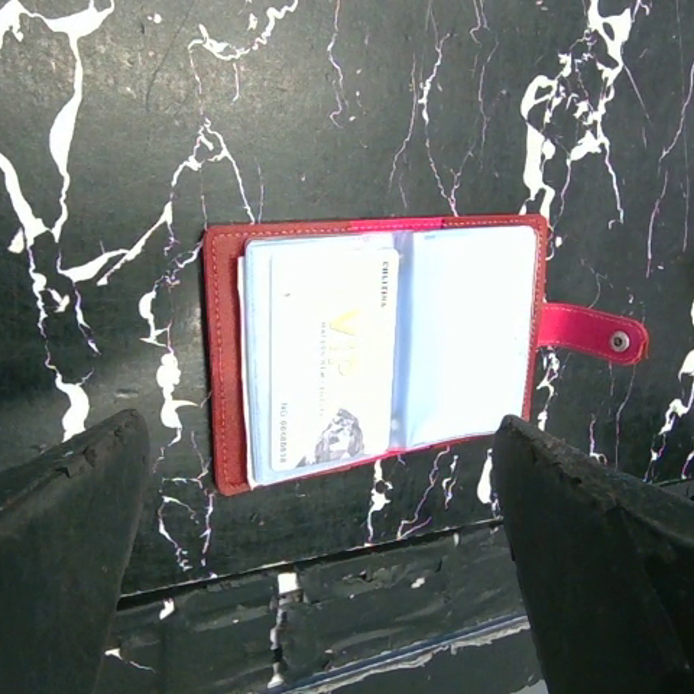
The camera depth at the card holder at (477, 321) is 271 millimeters.
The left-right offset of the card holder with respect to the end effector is 67 millimeters right.
